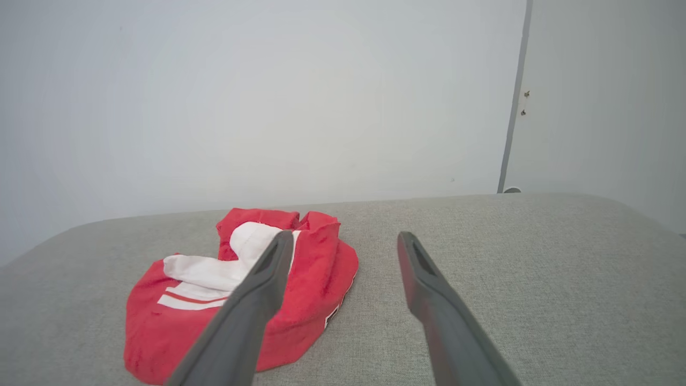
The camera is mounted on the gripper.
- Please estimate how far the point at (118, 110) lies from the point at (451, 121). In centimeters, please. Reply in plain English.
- Roughly 74.5 cm in a straight line.
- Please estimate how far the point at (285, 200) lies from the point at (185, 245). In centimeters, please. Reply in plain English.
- Roughly 29.8 cm in a straight line.
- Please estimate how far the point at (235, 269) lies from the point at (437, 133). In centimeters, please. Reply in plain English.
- Roughly 47.8 cm in a straight line.
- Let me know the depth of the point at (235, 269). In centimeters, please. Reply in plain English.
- Somewhere near 25.4 cm.
